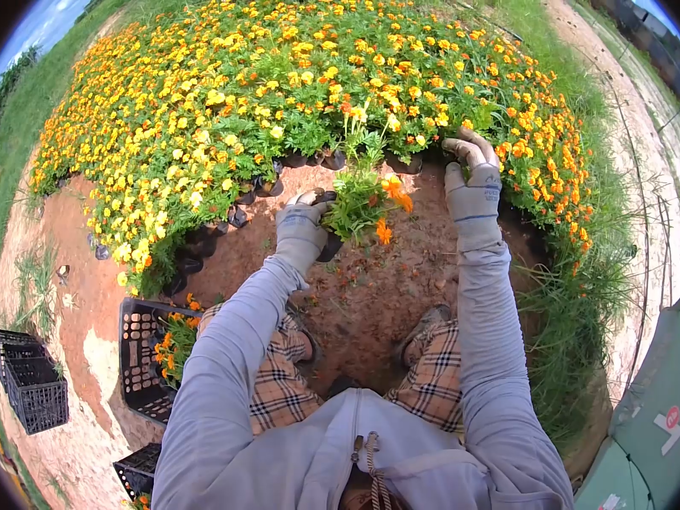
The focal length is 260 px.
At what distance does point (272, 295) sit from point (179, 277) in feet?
2.197

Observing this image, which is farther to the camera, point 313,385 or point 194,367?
point 313,385

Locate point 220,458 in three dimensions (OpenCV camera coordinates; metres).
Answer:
(-0.106, 0.176, 0.159)

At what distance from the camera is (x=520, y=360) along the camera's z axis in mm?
269

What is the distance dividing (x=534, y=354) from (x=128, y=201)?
159.3 cm

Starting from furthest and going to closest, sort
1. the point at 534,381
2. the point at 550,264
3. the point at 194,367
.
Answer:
1. the point at 550,264
2. the point at 534,381
3. the point at 194,367

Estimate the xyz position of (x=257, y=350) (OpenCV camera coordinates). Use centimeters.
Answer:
(-11.2, 12.7, 32.4)

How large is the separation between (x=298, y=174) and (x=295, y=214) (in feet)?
1.854

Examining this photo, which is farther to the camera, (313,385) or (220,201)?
(313,385)

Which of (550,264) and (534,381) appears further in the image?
(550,264)

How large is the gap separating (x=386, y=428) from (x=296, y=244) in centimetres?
28.1

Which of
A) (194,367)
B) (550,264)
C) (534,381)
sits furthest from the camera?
(550,264)

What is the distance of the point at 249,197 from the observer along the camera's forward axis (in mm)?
884

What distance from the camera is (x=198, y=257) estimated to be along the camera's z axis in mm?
849

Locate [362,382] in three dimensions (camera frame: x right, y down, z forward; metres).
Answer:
(0.070, 0.409, 0.773)

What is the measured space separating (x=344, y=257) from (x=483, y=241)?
23.92 inches

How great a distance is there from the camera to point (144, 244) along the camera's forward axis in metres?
0.615

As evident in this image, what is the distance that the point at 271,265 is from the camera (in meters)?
0.372

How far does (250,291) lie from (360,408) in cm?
21.6

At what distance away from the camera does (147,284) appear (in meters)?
0.650

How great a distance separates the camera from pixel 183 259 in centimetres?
82.4

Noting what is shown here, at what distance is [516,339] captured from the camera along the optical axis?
0.898 feet

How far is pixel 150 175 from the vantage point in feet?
2.319
